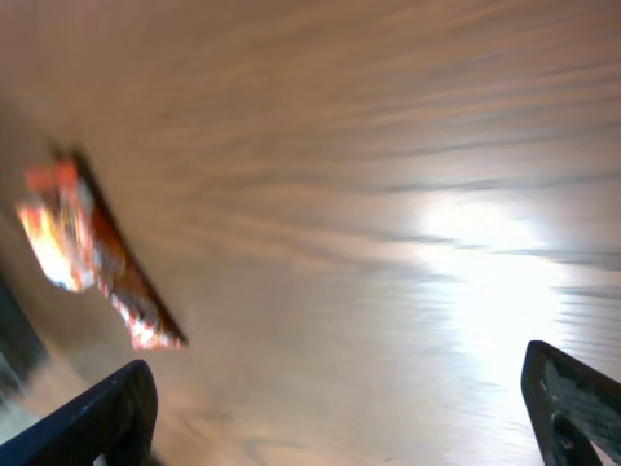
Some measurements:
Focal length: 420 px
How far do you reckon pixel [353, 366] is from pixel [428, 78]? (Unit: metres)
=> 0.179 m.
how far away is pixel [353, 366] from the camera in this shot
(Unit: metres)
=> 0.264 m.
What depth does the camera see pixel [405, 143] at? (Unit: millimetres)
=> 175 mm.
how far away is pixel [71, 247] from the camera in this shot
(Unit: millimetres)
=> 342 mm.
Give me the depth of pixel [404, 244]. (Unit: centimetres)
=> 20.0 cm.
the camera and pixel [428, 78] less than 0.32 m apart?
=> Yes.
